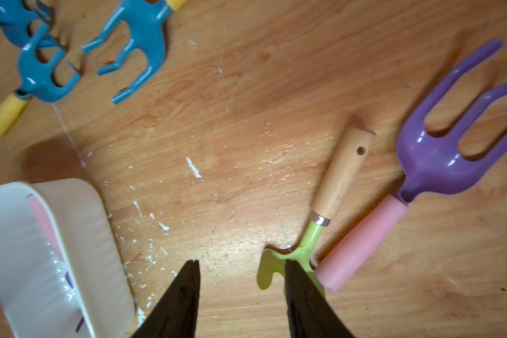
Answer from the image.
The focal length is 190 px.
### If the green rake at (x=329, y=198) and the purple fork at (x=438, y=163) traded places, would the green rake at (x=329, y=198) end up to the right or left of the purple fork at (x=438, y=163)?
right

### If a crop mistakenly cut the purple fork at (x=438, y=163) out of the photo, which half was removed, left or right?
right

